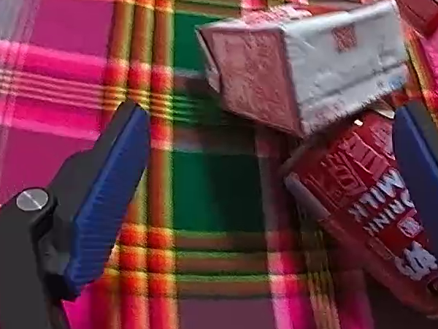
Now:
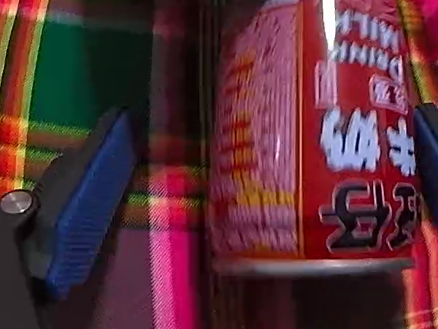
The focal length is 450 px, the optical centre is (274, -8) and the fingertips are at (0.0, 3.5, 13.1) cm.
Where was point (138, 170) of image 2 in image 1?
[260, 257]
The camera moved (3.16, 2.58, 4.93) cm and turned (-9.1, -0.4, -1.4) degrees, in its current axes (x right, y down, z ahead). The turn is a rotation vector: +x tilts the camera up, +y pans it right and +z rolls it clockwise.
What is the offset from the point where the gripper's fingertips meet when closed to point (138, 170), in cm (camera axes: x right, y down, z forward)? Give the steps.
In image 1: (260, 257)
Lens distortion: noticeable, but triangulation still works here
Without the rotation = (260, 257) rotated by (9.1, 0.4, 1.4) degrees = (259, 168)
Disparity in x = 259 − 138 = 121 px
Pixels from centre = 259 − 274 = -15 px
Depth = (focal length × move right − pixels from centre × move ahead) / disparity = (450 × 3.16 − (-15) × 4.93) / 121 = (1422 − (-73.95)) / 121 = 1495.95 / 121 = 12.4 cm
Right of the camera ≈ -4.1 cm
Down from the camera ≈ 5.3 cm
Offset = (right, down, depth) − fingertips = (-4.1, 5.3, 12.4) − (0.0, 3.5, 13.1) = (-4.1, 1.8, -0.7) cm
Would the fingertips close on that exact spot? maybe
